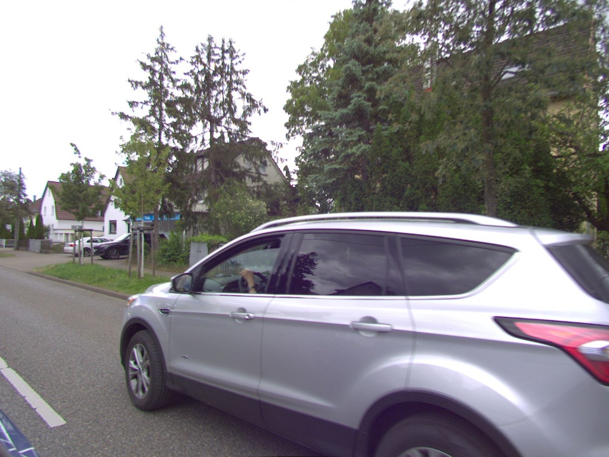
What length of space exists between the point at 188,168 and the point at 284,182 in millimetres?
9431

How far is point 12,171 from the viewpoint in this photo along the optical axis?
126 ft

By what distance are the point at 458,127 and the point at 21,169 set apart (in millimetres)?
50935

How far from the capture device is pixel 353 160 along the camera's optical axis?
1204 cm

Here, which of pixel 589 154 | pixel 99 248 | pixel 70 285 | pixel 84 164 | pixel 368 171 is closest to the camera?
pixel 589 154

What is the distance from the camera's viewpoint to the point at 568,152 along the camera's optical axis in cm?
725

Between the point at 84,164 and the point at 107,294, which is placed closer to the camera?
the point at 107,294

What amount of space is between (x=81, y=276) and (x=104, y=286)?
320 centimetres

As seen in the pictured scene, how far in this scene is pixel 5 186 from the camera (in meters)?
37.3

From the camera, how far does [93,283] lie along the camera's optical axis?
1212cm

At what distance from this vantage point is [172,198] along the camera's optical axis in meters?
19.4

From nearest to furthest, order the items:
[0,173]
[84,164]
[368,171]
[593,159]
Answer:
[593,159] → [368,171] → [84,164] → [0,173]

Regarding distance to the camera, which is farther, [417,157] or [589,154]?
[417,157]

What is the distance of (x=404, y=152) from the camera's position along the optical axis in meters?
9.54

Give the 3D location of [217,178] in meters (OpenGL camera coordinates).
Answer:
(-5.79, 3.19, -24.96)

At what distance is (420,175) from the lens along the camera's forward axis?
9.23 m

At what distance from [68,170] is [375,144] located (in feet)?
46.5

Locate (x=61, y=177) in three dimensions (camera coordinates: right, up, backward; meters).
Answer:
(-10.37, 2.13, -15.97)

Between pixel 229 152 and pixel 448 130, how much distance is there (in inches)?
757

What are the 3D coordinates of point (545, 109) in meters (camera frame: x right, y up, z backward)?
(2.57, 1.24, -4.11)

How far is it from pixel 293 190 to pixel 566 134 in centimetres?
2299

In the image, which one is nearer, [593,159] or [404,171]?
[593,159]

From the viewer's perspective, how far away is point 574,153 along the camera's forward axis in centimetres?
735
